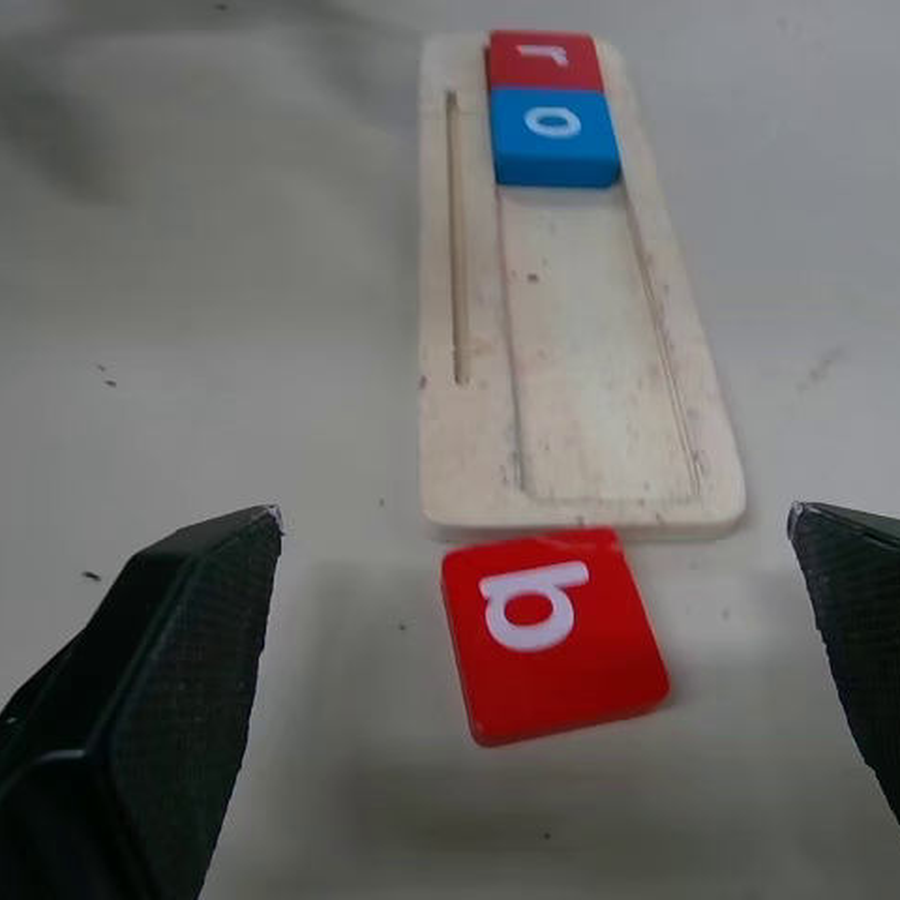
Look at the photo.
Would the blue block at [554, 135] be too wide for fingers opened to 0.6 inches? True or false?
true

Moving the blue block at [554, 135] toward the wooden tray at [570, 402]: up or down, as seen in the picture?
down

